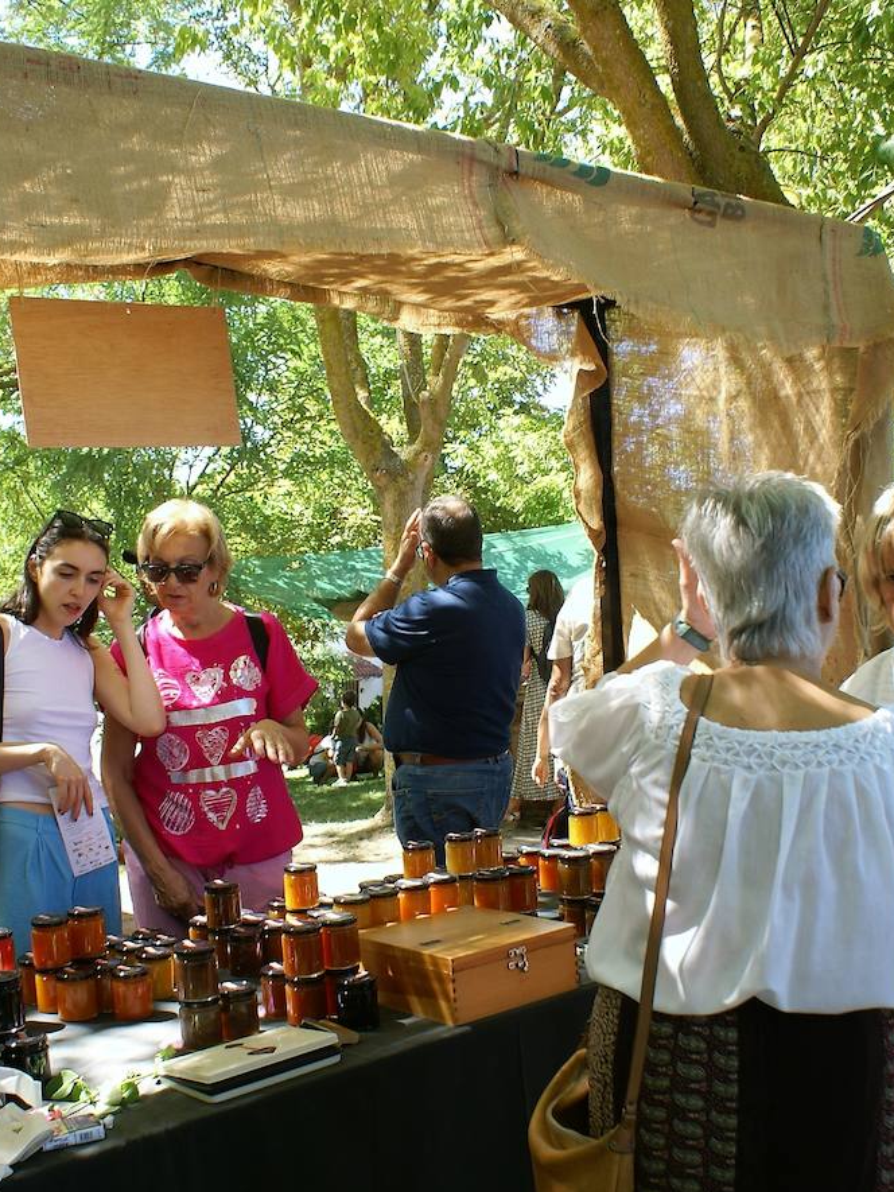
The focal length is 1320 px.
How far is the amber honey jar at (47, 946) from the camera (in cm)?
252.9
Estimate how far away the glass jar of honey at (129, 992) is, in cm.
246.5
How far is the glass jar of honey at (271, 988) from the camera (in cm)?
248.6
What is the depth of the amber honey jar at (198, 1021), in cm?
227.7
